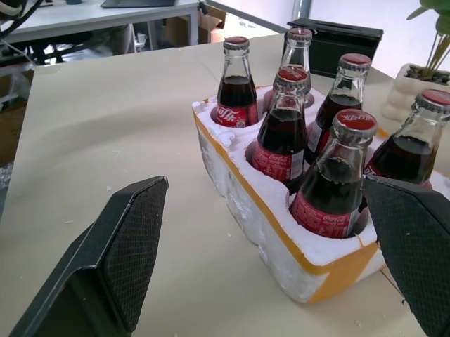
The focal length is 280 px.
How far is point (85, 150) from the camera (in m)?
0.46
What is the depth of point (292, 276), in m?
0.23
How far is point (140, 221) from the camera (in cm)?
7.5
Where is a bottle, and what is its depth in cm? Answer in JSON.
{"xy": [327, 200], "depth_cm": 20.3}
